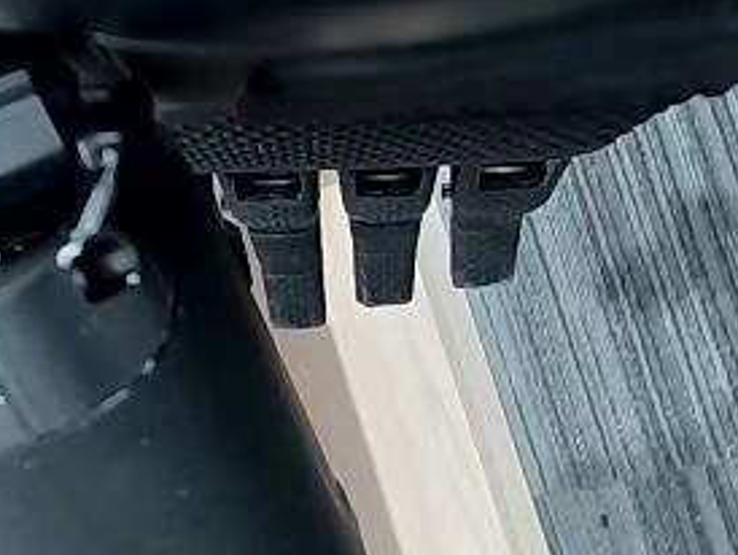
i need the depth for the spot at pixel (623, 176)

732 mm

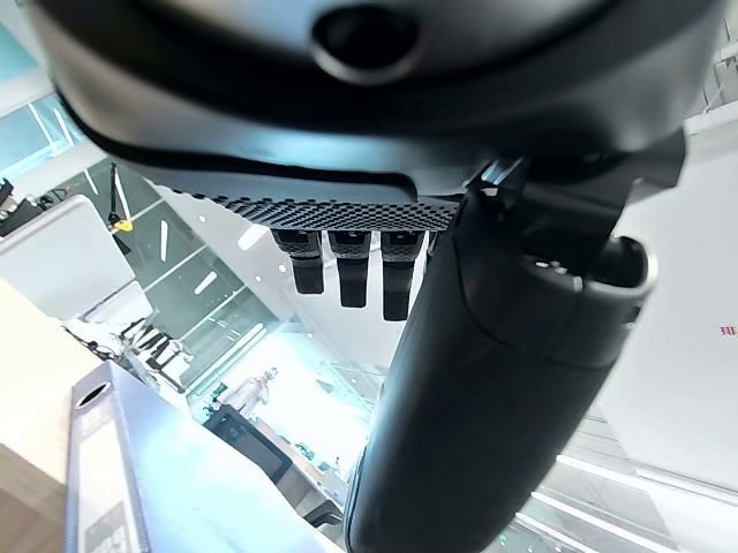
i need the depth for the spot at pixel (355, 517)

92 mm

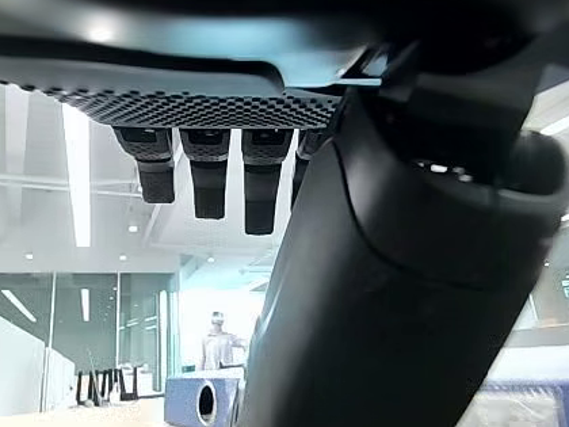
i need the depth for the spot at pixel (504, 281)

64 mm

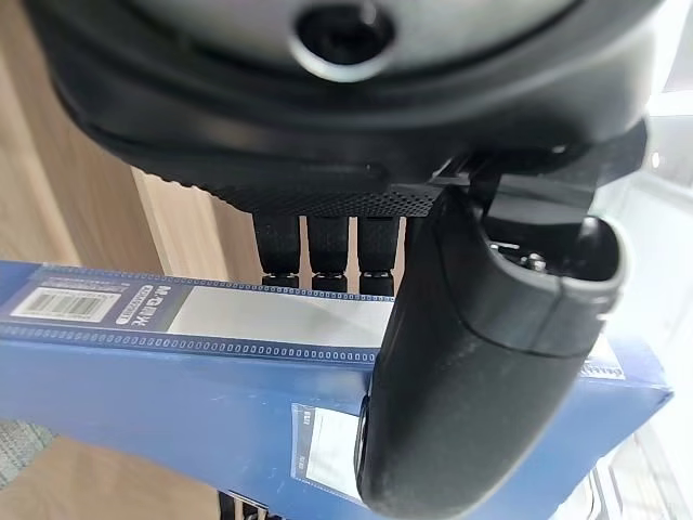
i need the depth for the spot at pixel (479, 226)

57 mm

